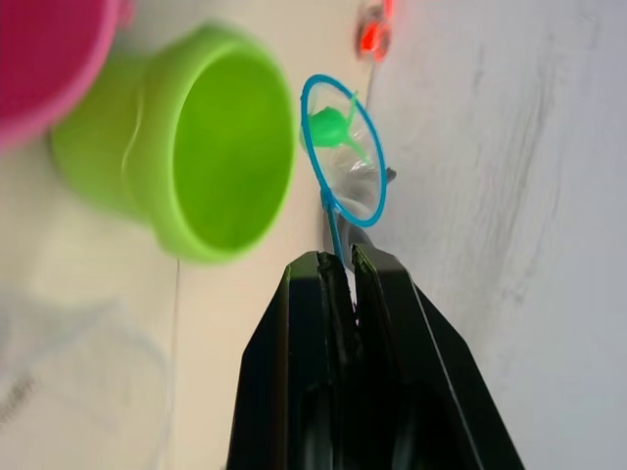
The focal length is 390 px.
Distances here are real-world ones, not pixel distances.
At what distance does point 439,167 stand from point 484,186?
0.238ft

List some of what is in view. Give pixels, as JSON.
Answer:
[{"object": "green toy fish", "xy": [330, 125]}]

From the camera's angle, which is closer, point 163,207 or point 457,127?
point 163,207

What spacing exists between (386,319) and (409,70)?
0.598 m

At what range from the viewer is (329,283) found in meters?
0.078

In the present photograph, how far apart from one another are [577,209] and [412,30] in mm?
347

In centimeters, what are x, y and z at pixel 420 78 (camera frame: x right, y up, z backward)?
(16.3, 23.3, -58.3)

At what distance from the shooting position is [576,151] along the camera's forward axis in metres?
0.504

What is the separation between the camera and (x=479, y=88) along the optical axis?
550 mm

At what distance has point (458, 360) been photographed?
6.1 cm

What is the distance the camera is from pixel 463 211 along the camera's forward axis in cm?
59.7

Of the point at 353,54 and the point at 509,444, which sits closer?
the point at 509,444

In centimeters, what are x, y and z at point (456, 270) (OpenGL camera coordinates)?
(23.2, -6.3, -62.4)

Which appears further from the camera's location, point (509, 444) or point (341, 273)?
point (341, 273)

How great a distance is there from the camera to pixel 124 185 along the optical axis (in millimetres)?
169

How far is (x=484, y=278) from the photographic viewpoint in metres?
0.603

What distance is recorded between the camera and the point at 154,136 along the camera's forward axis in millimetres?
150

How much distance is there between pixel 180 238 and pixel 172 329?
0.587ft
